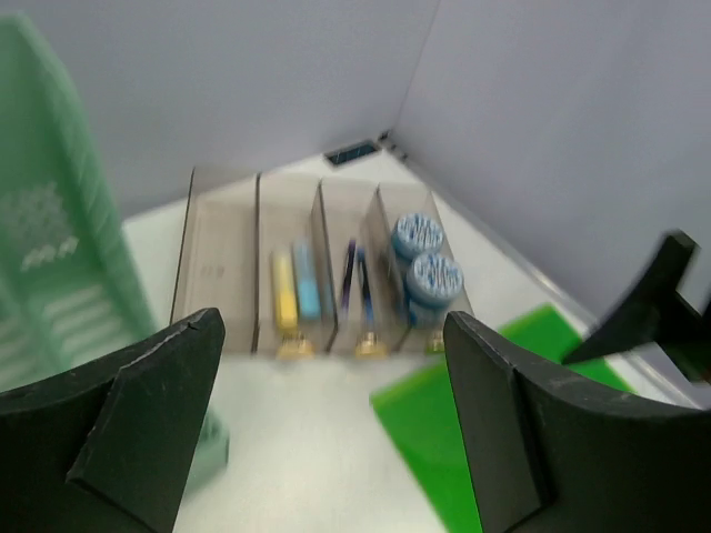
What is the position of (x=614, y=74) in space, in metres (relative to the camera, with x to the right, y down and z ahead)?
(0.322, -0.235, 0.518)

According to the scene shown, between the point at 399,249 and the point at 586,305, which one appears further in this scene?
the point at 586,305

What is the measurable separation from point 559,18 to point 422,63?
22.2cm

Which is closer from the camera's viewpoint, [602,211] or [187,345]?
[187,345]

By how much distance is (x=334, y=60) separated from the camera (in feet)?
1.920

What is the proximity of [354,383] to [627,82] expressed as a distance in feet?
1.561

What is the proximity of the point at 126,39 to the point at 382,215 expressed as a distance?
32.9 cm

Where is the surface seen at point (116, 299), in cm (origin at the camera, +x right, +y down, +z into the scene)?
(-24.3, 3.0, 45.5)

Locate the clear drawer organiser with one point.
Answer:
(291, 209)

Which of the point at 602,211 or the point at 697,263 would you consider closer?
the point at 697,263

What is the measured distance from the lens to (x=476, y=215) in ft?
2.404

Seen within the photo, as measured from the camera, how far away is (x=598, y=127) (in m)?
0.553

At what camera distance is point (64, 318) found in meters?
0.434

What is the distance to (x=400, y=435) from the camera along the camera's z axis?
1.459 feet

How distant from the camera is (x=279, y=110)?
1.922 ft

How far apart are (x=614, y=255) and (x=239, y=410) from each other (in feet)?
1.743

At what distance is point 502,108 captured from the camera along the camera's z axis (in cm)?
63.6

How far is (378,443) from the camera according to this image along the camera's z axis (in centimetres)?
43.6
